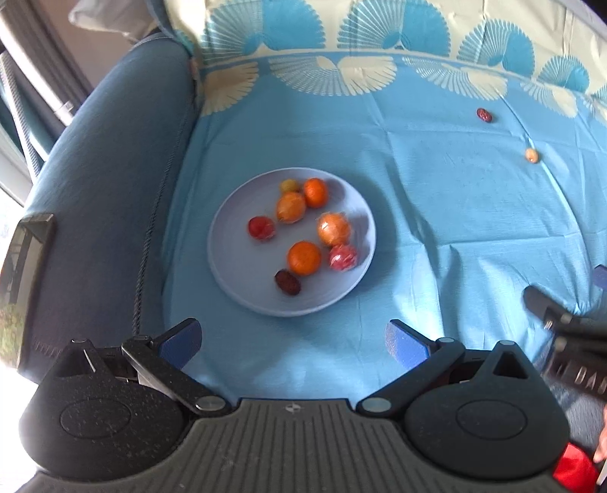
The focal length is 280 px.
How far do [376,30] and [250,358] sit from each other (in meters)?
0.646

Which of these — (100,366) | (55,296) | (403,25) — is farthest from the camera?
(403,25)

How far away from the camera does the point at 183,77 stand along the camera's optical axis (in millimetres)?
435

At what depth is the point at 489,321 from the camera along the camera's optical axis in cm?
26.4

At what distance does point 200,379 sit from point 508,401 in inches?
11.27

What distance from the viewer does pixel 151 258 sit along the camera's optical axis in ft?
1.062

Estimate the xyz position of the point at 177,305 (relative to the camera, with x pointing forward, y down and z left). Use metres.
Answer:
(0.306, 0.061, 0.138)

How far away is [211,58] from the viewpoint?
18.55 inches

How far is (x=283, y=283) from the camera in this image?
30.1 cm

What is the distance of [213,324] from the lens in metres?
0.297

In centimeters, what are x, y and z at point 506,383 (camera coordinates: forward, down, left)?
(5.6, 3.7, -5.9)

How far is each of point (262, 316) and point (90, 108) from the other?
1.317 feet

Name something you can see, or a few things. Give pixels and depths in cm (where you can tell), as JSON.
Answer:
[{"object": "blue sofa armrest", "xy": [103, 190], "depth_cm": 26.4}, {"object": "dark phone", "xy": [27, 262]}, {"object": "pale plate", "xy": [235, 273], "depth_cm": 31.6}, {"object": "blue patterned cloth", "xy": [417, 228], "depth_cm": 32.5}, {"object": "dark date", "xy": [287, 281], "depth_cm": 30.0}]

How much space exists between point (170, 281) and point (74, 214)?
0.145m

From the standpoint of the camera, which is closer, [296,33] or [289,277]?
[289,277]

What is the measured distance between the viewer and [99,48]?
538 mm

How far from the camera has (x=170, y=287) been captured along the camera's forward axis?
12.57 inches

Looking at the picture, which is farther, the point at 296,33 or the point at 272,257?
the point at 296,33
